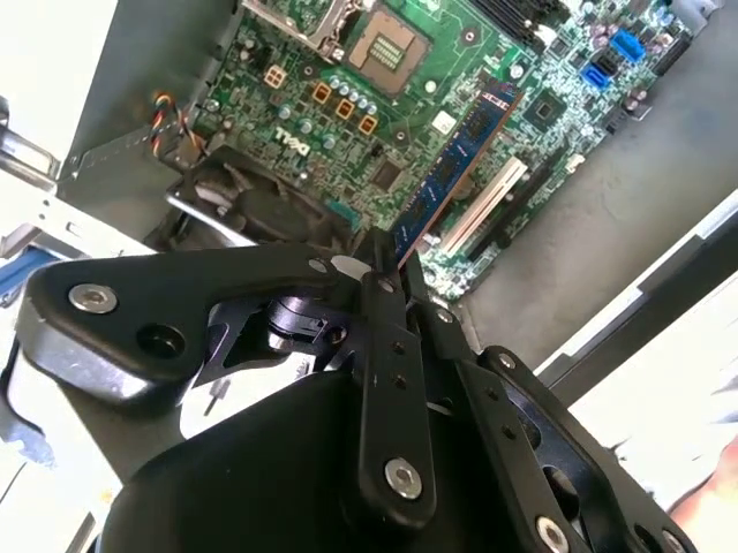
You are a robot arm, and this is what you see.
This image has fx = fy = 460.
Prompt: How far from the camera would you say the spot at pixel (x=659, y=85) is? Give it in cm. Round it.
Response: 30 centimetres

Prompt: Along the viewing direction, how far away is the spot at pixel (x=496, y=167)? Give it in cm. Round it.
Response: 33 centimetres

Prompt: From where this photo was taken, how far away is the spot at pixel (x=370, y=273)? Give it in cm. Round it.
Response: 12 centimetres

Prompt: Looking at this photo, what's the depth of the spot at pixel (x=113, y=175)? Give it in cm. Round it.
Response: 22 centimetres

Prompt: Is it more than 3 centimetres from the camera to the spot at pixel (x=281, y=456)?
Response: yes

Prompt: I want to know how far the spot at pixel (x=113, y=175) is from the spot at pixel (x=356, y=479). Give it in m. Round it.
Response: 0.22 metres

